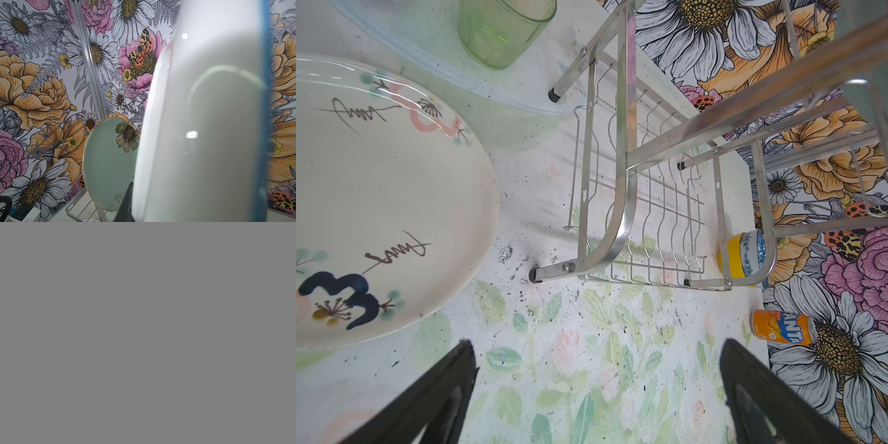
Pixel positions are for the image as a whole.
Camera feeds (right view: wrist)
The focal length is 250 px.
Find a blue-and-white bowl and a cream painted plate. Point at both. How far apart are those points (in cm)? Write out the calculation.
Blue-and-white bowl: at (745, 252), depth ≈ 50.2 cm
Cream painted plate: at (368, 193), depth ≈ 19.8 cm
Gap in the image plane ≈ 48.5 cm
Depth gap = 50.2 − 19.8 = 30.4 cm
Straight-line distance = √(gap in the image plane² + depth gap²) = √(48.5² + 30.4²) = 57.2 cm
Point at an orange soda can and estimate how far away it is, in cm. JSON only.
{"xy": [783, 326], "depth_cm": 56.0}
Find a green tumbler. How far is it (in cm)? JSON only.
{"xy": [503, 31], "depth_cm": 23.9}
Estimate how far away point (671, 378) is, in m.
0.394
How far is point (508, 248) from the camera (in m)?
0.267
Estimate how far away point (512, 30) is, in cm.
23.7
